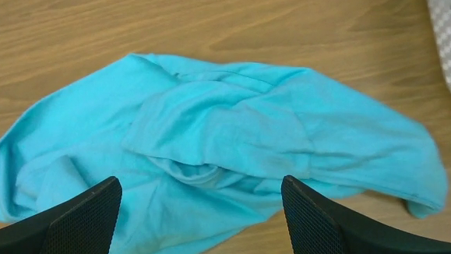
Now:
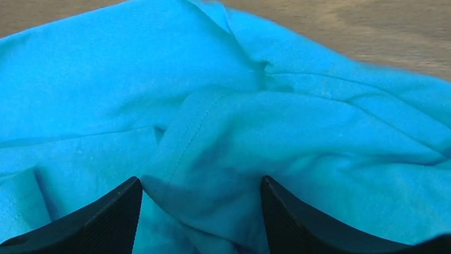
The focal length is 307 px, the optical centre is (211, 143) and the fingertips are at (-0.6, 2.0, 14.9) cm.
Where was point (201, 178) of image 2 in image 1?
[154, 133]
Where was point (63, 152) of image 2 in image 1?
[84, 146]
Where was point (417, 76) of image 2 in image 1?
[244, 63]
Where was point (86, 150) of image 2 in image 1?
[96, 143]
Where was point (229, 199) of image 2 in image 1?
[166, 139]
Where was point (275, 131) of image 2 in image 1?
[184, 100]
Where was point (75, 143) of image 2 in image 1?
[90, 141]
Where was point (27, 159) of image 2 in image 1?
[64, 154]
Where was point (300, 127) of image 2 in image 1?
[194, 95]
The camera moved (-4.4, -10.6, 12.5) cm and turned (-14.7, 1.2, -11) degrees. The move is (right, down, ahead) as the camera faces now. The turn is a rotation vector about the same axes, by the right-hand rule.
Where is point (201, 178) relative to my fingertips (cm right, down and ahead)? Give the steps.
In image 1: (154, 133)
Lens distortion: small
Corrected for the turn = (154, 133) rotated by (14.7, -1.2, 11) degrees = (155, 40)
Parallax in y = 40 - 178 = -138 px
Pixels from centre = 40 - 143 = -103 px
Depth = (focal length × move down - pixels from centre × move ahead) / parallax = (307 × (-10.6) - (-103) × 12.5) / (-138) = (-3254.2 - (-1287.5)) / (-138) = -1966.7 / (-138) = 14.3 cm
Right of the camera = (x - centre x) × depth / focal length = (201 - 211) × 14.3 / 307 = -0.5 cm
Down from the camera = (y - centre y) × depth / focal length = (178 - 143) × 14.3 / 307 = 1.6 cm
From the fingertips = (right, down, depth) - fingertips = (-0.5, 1.6, 14.3) - (-0.6, 2.0, 14.9) = (0.1, -0.4, -0.6) cm
Between the fingers? yes
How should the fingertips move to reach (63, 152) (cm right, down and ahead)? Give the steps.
In image 1: (84, 146)
Lens distortion: small
Corrected for the turn = (84, 146) rotated by (14.7, -1.2, 11) degrees = (81, 39)
Parallax in y = 39 - 152 = -113 px
Pixels from centre = 39 - 143 = -104 px
Depth = (focal length × move down - pixels from centre × move ahead) / parallax = (307 × (-10.6) - (-104) × 12.5) / (-113) = (-3254.2 - (-1300)) / (-113) = -1954.2 / (-113) = 17.3 cm
Right of the camera = (x - centre x) × depth / focal length = (63 - 211) × 17.3 / 307 = -8.3 cm
Down from the camera = (y - centre y) × depth / focal length = (152 - 143) × 17.3 / 307 = 0.5 cm
From the fingertips = (right, down, depth) - fingertips = (-8.3, 0.5, 17.3) - (-0.6, 2.0, 14.9) = (-7.7, -1.5, 2.4) cm
Between the fingers? no
